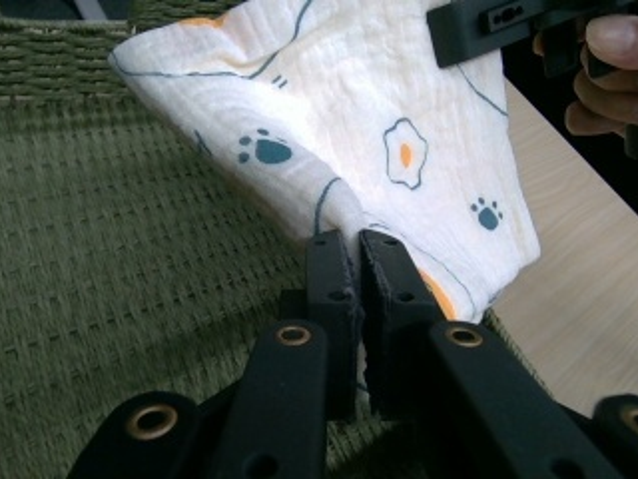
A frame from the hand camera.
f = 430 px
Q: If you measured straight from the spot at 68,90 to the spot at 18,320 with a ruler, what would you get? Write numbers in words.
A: Nineteen centimetres
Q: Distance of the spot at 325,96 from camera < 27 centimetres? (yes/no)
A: Yes
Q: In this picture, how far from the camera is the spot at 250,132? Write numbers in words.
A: Twelve centimetres
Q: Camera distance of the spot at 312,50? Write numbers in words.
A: Seventeen centimetres
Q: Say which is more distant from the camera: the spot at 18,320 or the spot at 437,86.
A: The spot at 18,320
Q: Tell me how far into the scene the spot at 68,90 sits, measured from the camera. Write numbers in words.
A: Thirty-four centimetres
